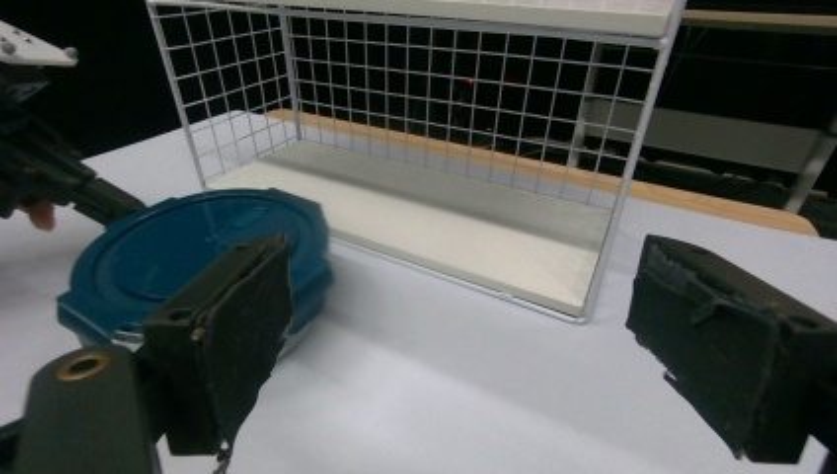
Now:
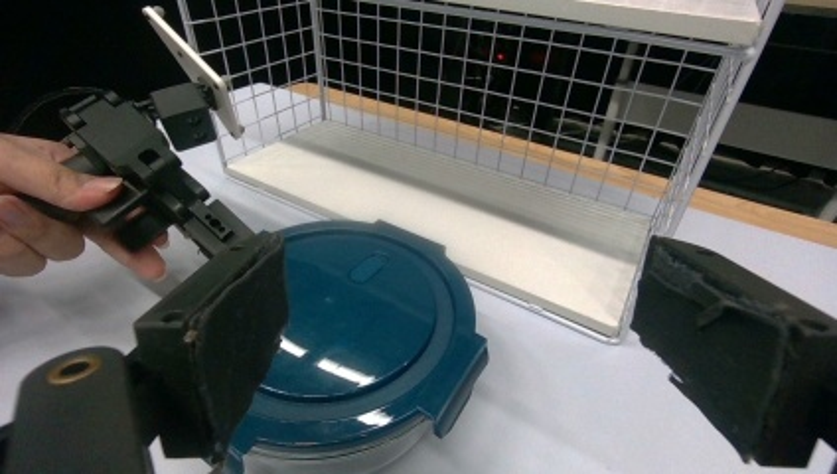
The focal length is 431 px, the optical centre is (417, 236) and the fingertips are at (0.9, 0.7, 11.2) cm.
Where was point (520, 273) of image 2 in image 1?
[490, 265]
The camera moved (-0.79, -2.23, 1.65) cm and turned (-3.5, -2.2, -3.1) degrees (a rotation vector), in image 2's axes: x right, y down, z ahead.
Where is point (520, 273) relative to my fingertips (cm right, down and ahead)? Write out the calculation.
Same point in image 1: (490, 265)
Lens distortion: small
Corrected for the turn = (490, 265) rotated by (3.5, 2.2, 3.1) degrees = (506, 243)
Parallax in y = 243 - 273 = -30 px
Pixels from centre = 243 - 236 = 7 px
Depth = (focal length * move down - pixels from centre * move ahead) / parallax = (431 * (-2.23) - 7 * 1.65) / (-30) = (-961.13 - 11.55) / (-30) = -972.68 / (-30) = 32.4 cm
Right of the camera = (x - centre x) * depth / focal length = (520 - 417) * 32.4 / 431 = 7.7 cm
Down from the camera = (y - centre y) * depth / focal length = (273 - 236) * 32.4 / 431 = 2.8 cm
From the fingertips = (right, down, depth) - fingertips = (7.7, 2.8, 32.4) - (0.9, 0.7, 11.2) = (6.8, 2.1, 21.2) cm
Is that point where the fingertips would close? no
